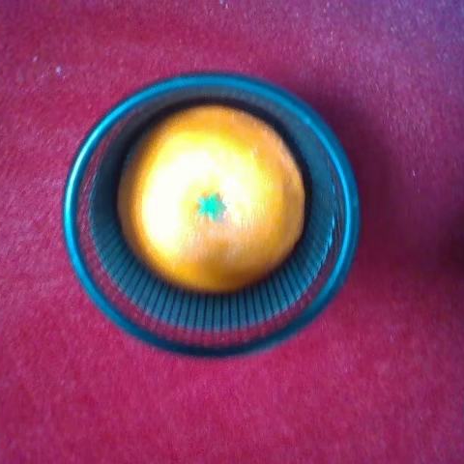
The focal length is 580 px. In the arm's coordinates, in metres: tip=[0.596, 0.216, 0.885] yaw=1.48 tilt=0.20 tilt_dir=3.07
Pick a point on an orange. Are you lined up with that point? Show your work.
Orange: pixel (211, 192)
Where the gripper would land: (218, 268)
Error right in the image: about -0.002 m
Error up in the image: about 0.027 m
Image right, in the arm's axes = (cos(yaw), sin(yaw)) = (cos(1.48), sin(1.48)) = (0.091, 0.996)
Image up, in the arm's axes = (-sin(yaw), cos(yaw)) = (-0.996, 0.091)
Move = error right * image right + error up * image up = -0.002 * (0.091, 0.996) + 0.027 * (-0.996, 0.091) = (-0.027, 0.000) m
Goal = tip + move = (0.596, 0.216) + (-0.027, 0.000) = (0.569, 0.216) m
Length of the move = sqrt((-0.027)^2 + 0.000^2) = 0.027 m
Lined up (within 0.02 m)? 0.027 >= 0.02, so no
